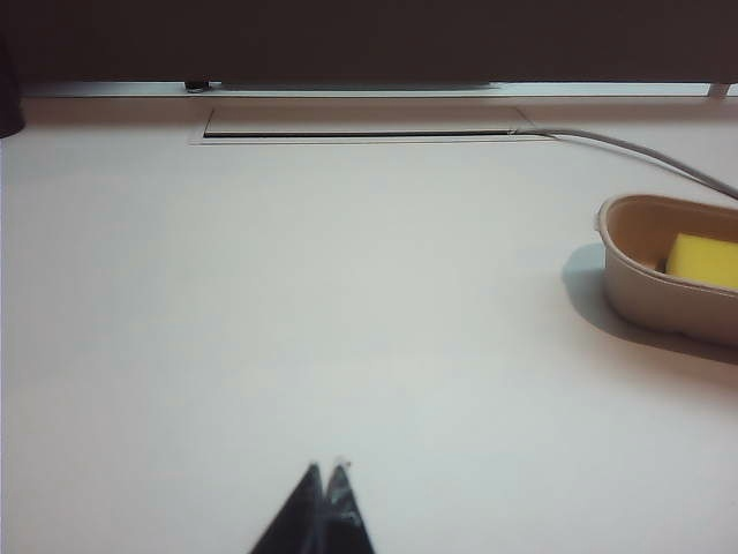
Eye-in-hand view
Would you say the yellow cleaning sponge is less than 10 inches from the gripper's fingertips? -> Nope
Does the lunch box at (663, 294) appear on the left or right relative to the tool tip? -> Right
How far does the lunch box lie from the point of view of this shot? -> 11.7 inches
